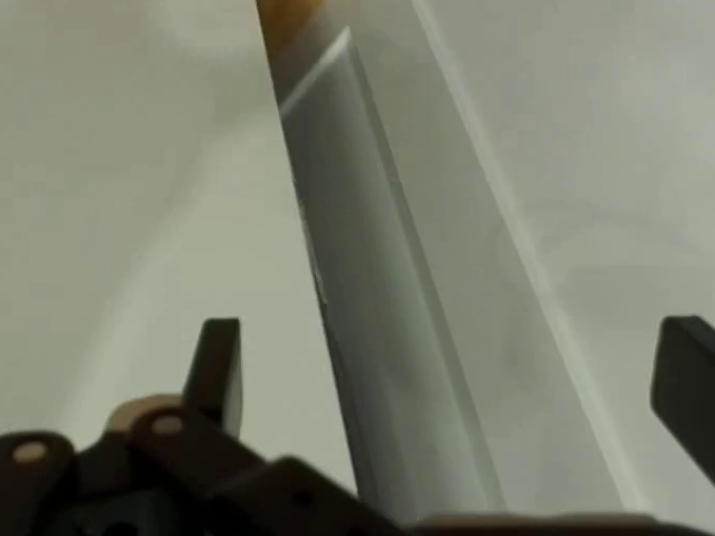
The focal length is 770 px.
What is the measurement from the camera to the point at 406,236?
704 millimetres

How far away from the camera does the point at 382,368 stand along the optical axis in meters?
0.697

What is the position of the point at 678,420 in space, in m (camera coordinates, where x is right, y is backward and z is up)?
(0.062, -0.155, -0.030)

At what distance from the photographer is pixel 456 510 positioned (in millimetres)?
596

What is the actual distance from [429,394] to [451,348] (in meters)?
0.044

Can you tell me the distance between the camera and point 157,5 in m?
0.512

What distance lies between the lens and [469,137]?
666 mm

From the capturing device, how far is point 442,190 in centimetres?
67.7

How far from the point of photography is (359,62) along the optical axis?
80.1 cm

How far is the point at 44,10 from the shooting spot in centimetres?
43.0

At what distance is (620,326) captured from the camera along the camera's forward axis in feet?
1.739

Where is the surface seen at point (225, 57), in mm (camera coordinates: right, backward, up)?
(-93, -535, 148)

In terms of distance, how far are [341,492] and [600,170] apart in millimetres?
512

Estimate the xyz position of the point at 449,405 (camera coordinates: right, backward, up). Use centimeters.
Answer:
(7.2, -62.5, -11.0)

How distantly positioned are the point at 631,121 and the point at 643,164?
0.113 feet

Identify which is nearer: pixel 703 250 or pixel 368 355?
pixel 703 250

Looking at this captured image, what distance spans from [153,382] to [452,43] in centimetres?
47.5

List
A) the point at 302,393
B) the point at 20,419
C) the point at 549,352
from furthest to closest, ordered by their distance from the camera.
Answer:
1. the point at 549,352
2. the point at 302,393
3. the point at 20,419

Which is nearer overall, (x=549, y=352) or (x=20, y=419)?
(x=20, y=419)

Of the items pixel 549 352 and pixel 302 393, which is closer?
pixel 302 393

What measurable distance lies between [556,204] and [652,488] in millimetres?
209

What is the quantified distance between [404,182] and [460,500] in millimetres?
285

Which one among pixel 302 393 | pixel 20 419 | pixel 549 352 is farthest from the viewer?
pixel 549 352
